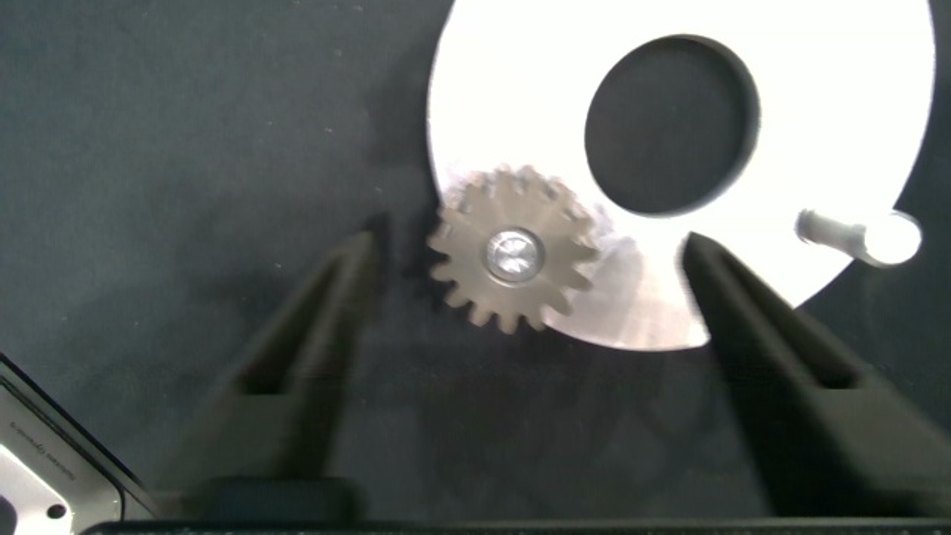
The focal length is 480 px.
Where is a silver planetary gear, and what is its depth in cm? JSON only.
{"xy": [510, 237], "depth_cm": 12.0}
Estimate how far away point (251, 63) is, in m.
0.141
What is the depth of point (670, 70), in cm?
13.6
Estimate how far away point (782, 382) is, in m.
0.083
